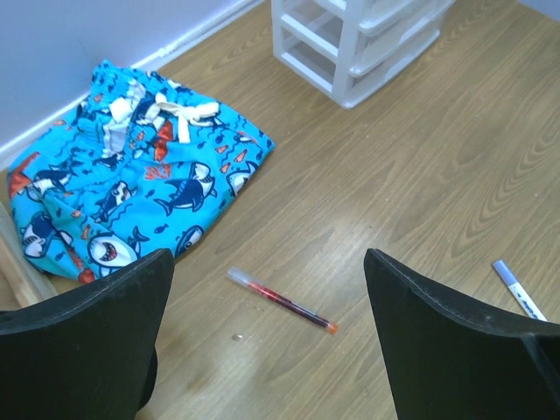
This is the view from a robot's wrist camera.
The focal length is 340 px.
Question: what depth is pixel [88, 143] at
Report lengths in cm.
Answer: 47.5

Question: Give the 3D distance separating pixel [87, 146] and pixel [247, 90]. Report lengths in cm.
Answer: 24.5

Question: What depth does the camera see pixel [151, 339] at? Report lengths in cm.
Answer: 12.8

Question: Quick sanity check: pixel [281, 297] more than 20 cm out from the camera?
Answer: Yes.

Question: If you stretched a string from pixel [225, 126] straight to pixel [390, 58], how long would it be? Report lengths in cm.
Answer: 25.6

